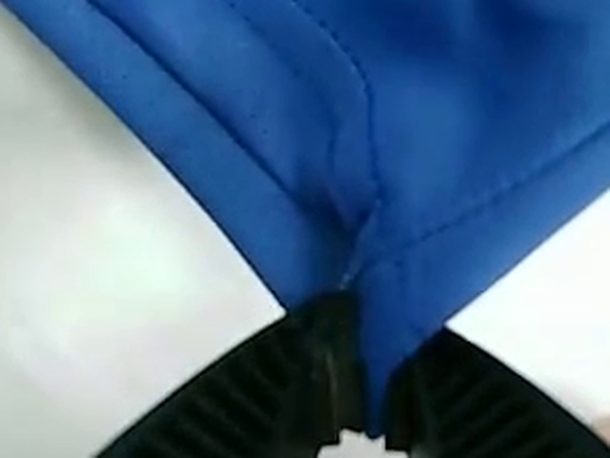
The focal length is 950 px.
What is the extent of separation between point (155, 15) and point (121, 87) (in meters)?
0.012

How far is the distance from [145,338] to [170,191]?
3.4cm

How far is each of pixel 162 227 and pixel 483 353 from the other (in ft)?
0.236

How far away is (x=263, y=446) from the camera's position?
10.4 centimetres

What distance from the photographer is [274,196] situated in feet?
0.491

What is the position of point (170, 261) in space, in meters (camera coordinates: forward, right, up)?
(0.176, -0.024, -0.006)

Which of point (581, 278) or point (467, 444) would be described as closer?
point (467, 444)

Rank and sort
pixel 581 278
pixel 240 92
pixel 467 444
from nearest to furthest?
pixel 467 444
pixel 240 92
pixel 581 278

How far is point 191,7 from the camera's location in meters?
0.140

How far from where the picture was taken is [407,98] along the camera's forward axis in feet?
0.465

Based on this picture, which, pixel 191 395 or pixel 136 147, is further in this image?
pixel 136 147

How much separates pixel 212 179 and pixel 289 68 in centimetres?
2.1

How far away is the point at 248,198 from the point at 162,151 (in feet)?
0.049

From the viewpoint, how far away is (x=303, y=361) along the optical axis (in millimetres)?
117

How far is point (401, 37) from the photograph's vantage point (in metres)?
0.140

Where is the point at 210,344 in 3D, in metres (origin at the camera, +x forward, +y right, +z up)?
(0.188, -0.018, -0.022)

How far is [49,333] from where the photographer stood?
0.611ft

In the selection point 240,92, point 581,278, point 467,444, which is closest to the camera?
point 467,444

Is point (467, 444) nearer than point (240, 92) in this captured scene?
Yes

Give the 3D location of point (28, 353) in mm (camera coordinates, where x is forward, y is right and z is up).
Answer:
(189, -51, -23)

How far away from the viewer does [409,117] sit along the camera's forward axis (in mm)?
142

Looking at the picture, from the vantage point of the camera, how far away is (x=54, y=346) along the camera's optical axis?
188mm
